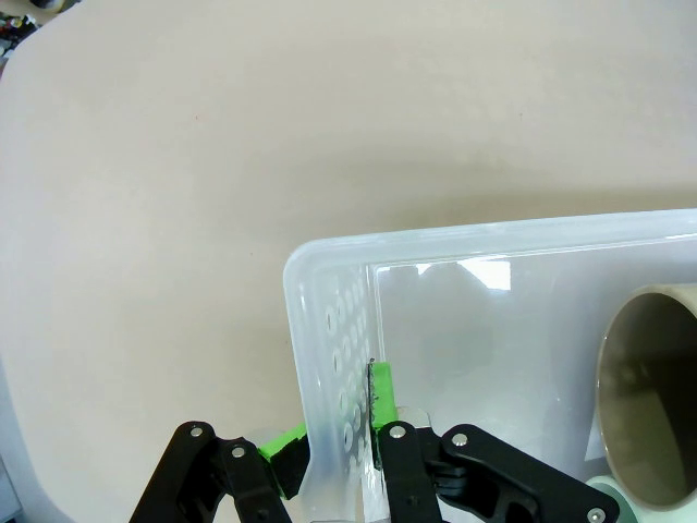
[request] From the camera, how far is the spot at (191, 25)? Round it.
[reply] Somewhere near 0.23 meters.
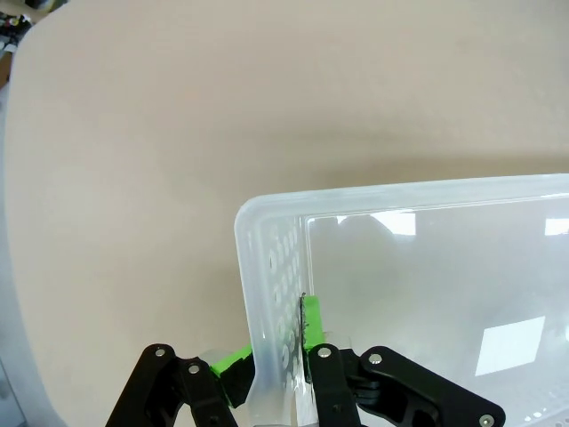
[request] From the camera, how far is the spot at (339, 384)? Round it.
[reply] Somewhere near 0.09 meters.
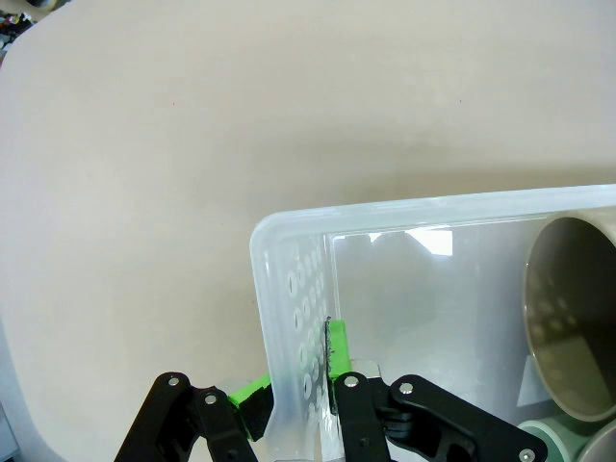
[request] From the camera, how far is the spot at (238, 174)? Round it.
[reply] Somewhere near 0.21 meters.
